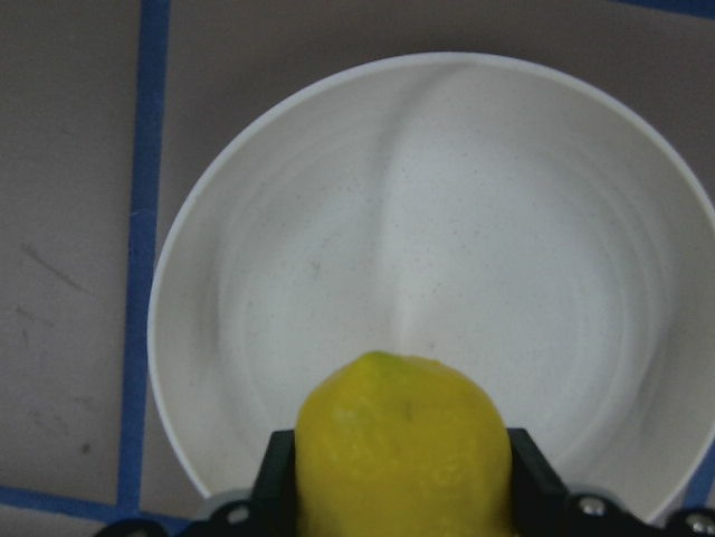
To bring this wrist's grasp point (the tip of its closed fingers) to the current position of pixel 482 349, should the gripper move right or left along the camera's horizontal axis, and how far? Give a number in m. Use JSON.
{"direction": "right", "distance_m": 0.035}

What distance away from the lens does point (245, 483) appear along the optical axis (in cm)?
19.9

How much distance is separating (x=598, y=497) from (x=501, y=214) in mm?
100

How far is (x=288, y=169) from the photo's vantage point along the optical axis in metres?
0.178

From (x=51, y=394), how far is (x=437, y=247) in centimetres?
16.7

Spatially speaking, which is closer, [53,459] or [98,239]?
[98,239]

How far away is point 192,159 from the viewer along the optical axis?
0.617 feet

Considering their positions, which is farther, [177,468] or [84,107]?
[177,468]

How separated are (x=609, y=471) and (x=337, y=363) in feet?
0.369

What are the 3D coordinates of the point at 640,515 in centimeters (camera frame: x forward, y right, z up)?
(18.8, 10.2, -9.0)

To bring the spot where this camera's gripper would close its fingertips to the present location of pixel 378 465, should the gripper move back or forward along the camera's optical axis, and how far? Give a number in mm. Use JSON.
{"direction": "back", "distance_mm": 41}

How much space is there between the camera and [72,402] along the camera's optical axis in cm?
21.3

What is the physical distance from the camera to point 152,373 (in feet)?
0.581

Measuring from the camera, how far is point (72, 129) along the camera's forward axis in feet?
0.613

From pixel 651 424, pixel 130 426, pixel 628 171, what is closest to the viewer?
pixel 628 171

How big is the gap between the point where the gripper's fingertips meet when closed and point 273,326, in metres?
0.068

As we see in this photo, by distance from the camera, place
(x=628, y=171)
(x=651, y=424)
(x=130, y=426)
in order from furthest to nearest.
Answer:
1. (x=130, y=426)
2. (x=651, y=424)
3. (x=628, y=171)

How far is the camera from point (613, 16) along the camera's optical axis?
6.76 inches

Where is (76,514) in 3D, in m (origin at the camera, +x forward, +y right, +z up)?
(0.225, -0.124, -0.107)

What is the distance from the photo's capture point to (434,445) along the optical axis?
12.0cm

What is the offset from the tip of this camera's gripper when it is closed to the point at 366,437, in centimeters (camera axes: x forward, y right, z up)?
(-3.9, -1.0, 1.8)

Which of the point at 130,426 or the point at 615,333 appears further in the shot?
the point at 130,426

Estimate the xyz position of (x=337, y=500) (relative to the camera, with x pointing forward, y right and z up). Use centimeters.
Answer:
(12.0, -0.5, -5.4)

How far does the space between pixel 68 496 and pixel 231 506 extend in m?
0.157

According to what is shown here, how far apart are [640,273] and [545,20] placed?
0.093 meters

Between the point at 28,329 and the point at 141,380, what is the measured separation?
0.049 metres

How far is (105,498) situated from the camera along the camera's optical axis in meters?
0.223
